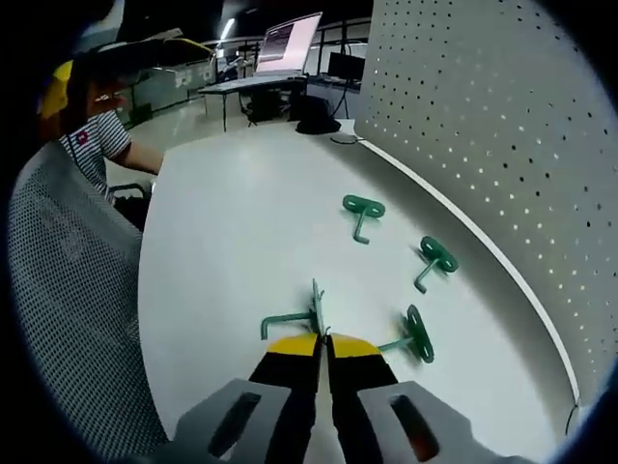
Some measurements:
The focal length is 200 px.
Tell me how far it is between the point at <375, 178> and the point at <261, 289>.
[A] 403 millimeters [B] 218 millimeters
B
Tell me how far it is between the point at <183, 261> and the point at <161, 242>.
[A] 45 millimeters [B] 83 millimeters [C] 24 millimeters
A
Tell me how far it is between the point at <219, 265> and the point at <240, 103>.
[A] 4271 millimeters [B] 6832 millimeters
A
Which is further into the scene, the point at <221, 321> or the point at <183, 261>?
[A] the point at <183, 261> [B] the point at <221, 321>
A
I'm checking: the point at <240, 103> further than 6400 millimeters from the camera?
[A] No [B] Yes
A
